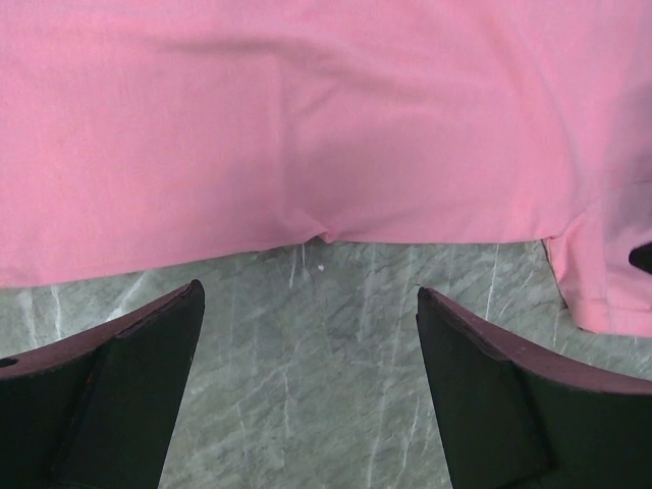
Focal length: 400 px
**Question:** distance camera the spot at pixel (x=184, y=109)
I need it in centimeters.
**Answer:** Relative to the camera, the spot at pixel (x=184, y=109) sits at a depth of 21.2 centimeters.

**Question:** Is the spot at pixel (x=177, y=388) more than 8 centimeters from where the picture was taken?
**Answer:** Yes

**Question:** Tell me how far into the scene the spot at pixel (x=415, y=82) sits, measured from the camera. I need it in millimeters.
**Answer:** The spot at pixel (x=415, y=82) lies at roughly 254 millimeters from the camera.

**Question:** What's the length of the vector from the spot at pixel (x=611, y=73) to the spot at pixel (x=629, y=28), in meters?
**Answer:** The distance separating the spot at pixel (x=611, y=73) and the spot at pixel (x=629, y=28) is roughly 0.037 meters.

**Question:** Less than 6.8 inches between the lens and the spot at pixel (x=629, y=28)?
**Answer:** No

